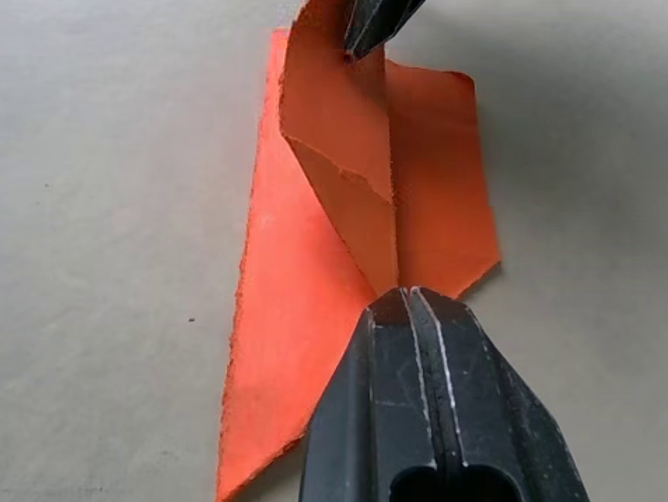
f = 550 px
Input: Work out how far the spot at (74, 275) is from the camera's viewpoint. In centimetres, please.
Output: 12.5 centimeters.
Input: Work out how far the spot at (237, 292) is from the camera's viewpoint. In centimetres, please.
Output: 13.1 centimeters.
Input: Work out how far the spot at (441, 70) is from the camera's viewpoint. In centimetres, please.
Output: 19.6 centimeters.
